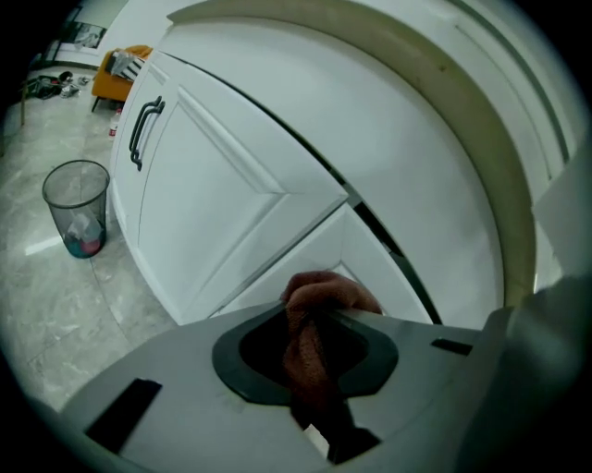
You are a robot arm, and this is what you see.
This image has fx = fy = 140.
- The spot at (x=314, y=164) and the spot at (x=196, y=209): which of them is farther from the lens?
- The spot at (x=196, y=209).
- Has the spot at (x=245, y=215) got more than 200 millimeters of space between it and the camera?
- No.
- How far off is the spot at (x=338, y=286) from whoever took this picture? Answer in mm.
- 91 millimeters.
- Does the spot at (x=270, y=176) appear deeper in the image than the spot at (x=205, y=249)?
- No.
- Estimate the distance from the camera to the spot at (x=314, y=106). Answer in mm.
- 78 millimeters.
